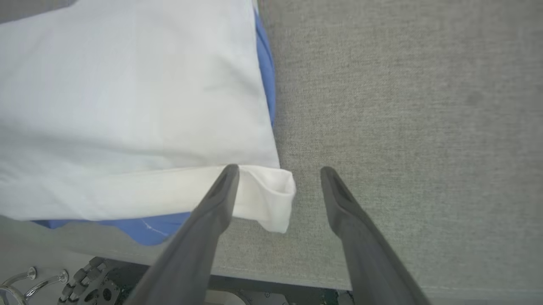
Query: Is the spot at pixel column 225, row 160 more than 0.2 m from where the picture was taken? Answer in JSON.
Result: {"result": false}
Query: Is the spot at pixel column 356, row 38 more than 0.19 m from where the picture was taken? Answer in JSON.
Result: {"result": false}
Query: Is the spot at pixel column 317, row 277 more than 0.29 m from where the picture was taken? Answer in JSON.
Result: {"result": false}
